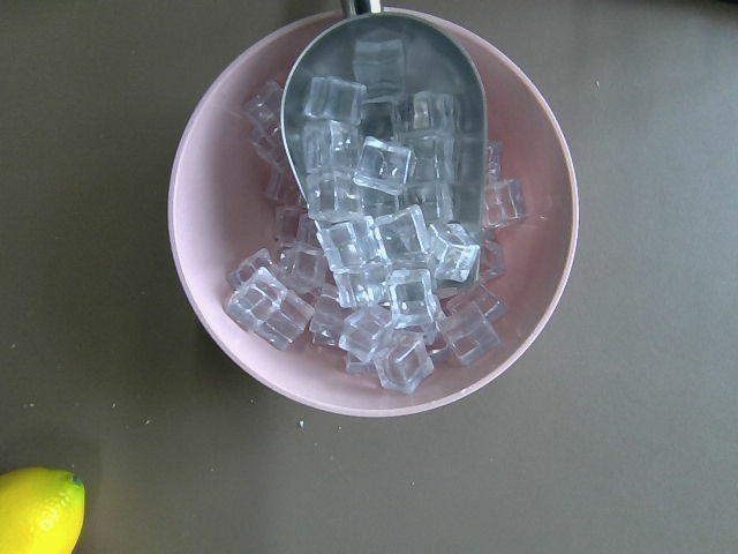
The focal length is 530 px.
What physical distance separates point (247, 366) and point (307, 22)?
0.551 ft

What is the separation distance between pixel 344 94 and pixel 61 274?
0.221 meters

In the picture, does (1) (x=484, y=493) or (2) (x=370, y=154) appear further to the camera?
(1) (x=484, y=493)

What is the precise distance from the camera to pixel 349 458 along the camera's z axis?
35.4cm

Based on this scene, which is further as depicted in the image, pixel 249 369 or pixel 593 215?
pixel 593 215

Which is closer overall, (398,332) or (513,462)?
(398,332)

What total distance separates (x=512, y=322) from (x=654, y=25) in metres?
0.250

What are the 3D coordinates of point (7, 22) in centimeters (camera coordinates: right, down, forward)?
(-23.6, -16.4, 34.4)

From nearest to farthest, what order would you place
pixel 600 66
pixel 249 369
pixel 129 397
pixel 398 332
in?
pixel 249 369, pixel 398 332, pixel 129 397, pixel 600 66

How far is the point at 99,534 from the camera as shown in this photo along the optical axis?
1.121 feet

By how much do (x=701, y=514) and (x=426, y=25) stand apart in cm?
36.8

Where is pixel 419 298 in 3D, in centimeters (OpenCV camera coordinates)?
(2.5, 1.2, 27.1)

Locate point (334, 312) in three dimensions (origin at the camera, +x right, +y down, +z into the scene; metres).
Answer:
(-0.020, 0.020, 0.295)

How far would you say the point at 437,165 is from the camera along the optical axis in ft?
0.887

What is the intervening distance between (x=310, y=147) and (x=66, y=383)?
0.741 ft

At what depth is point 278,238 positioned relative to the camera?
0.331 m

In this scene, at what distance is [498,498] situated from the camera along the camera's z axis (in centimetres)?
35.9

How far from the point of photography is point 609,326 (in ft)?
1.202

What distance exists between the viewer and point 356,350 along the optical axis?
0.282m

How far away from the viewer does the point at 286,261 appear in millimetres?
302

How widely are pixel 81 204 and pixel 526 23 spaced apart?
0.321 m

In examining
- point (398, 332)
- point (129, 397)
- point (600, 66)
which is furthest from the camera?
point (600, 66)

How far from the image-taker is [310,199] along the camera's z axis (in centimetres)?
27.0
